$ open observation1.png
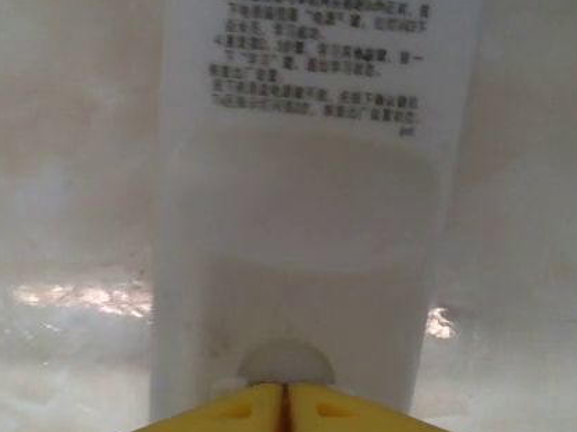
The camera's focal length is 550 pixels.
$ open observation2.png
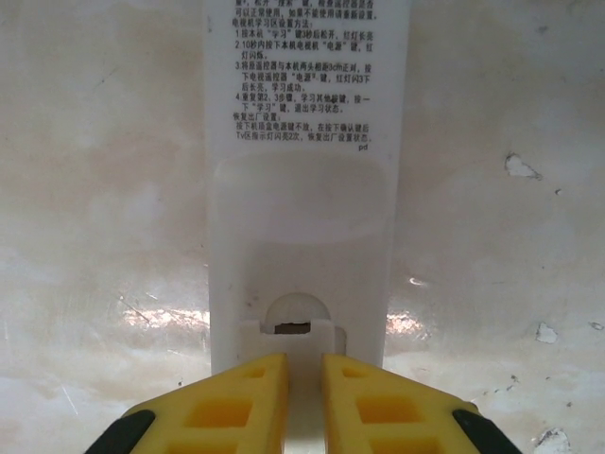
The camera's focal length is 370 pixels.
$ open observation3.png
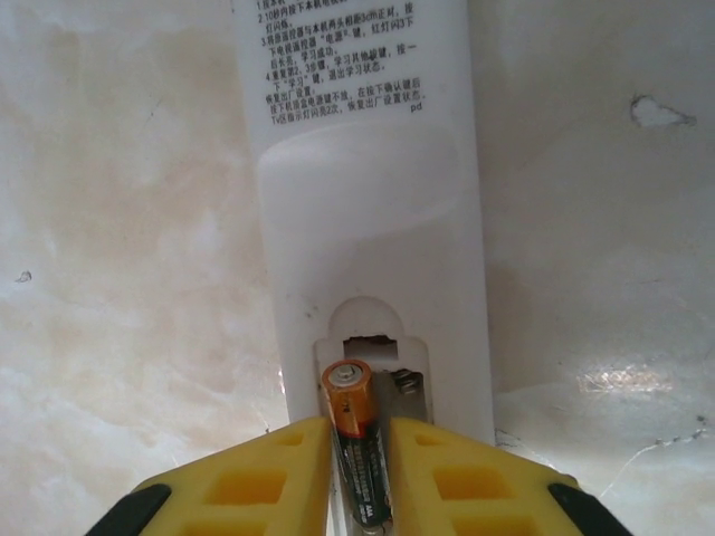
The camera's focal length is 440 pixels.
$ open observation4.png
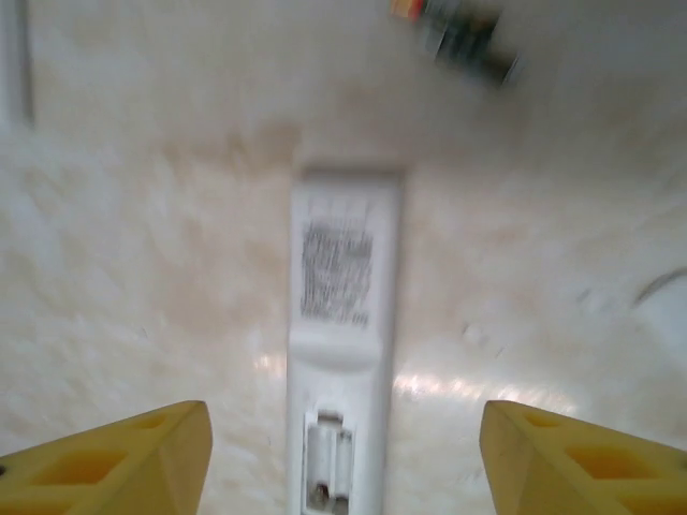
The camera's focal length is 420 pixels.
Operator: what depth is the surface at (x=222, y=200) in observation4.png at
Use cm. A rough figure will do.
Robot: 21 cm.
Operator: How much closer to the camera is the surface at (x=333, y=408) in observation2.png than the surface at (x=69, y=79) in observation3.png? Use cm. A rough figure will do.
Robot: 6 cm.
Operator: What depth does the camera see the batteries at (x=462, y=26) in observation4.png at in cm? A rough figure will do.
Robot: 16 cm.
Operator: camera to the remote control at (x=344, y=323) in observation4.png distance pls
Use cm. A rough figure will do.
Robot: 19 cm.
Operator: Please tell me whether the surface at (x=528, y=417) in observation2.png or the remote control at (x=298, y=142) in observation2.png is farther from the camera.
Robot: The surface at (x=528, y=417) in observation2.png.
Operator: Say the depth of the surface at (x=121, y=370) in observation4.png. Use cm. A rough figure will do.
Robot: 25 cm.
